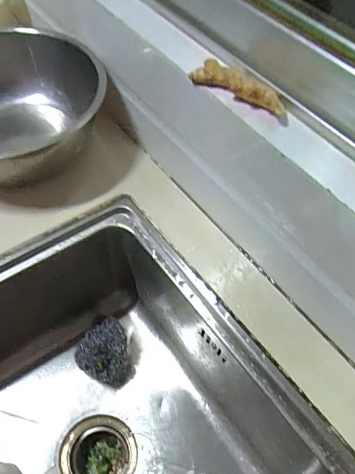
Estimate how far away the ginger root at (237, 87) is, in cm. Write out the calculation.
Edge pixels: (188, 74), (285, 112)
Physical size ≈ 10.5 cm
Size in pixels = √((285 − 188)² + (112 − 74)²) = 104 px
Focal length ≈ 400 px
Depth = focal length × physical size ÷ size in pixels = 400 × 10.5 ÷ 104 = 40.4 cm
